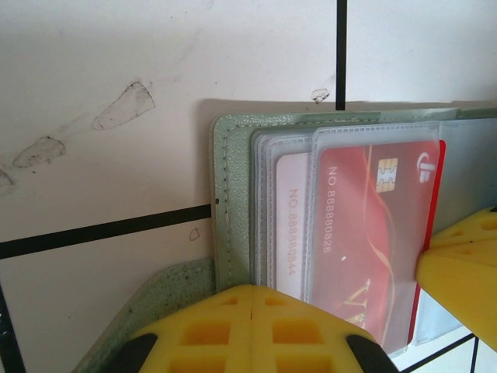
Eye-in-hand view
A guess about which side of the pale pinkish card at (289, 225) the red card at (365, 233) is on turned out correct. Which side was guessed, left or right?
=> right
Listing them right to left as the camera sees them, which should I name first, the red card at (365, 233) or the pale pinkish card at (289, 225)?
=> the red card
